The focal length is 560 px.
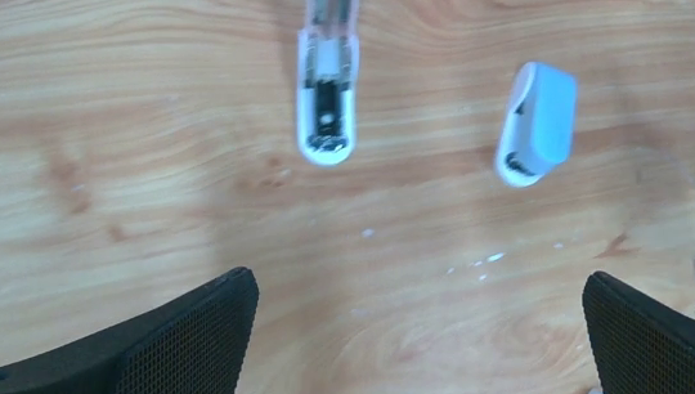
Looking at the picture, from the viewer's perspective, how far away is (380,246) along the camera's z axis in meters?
0.284

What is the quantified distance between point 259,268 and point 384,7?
0.155 metres

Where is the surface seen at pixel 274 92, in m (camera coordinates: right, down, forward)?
(-0.036, -0.053, 0.290)

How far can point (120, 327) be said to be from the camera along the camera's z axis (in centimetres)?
10.6

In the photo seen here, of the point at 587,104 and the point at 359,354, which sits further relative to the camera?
the point at 587,104

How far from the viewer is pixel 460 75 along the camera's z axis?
306 mm

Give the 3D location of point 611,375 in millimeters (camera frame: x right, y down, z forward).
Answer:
(61, 41, 120)

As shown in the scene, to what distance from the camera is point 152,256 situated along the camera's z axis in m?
0.269

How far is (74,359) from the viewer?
0.090 m

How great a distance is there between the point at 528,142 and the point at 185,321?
20.1 cm

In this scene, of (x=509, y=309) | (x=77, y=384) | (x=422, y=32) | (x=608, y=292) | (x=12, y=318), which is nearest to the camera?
(x=77, y=384)

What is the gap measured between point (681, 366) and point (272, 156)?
22.4 cm

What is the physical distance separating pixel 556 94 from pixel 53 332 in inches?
10.23

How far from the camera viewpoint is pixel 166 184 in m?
0.275

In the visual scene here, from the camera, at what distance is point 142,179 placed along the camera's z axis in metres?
0.274

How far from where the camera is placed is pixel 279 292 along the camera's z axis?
27.3 cm

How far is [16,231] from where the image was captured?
0.263 m

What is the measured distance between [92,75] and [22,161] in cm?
5.0

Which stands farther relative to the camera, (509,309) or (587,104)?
(587,104)

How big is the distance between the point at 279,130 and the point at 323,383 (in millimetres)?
126

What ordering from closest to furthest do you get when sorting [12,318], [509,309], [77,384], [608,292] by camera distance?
[77,384]
[608,292]
[12,318]
[509,309]

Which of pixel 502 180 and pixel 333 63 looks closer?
pixel 333 63

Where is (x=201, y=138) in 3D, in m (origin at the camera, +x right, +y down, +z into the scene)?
(-0.070, -0.028, 0.281)
